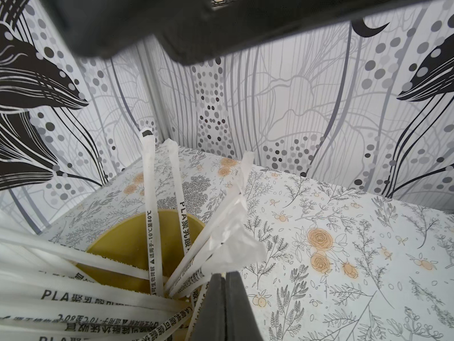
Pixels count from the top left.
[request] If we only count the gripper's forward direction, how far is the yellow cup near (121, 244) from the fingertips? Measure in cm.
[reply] ~6.4cm
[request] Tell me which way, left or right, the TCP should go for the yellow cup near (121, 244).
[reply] Left
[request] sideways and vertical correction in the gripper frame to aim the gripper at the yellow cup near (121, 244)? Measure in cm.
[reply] 9.0cm left and 4.4cm down
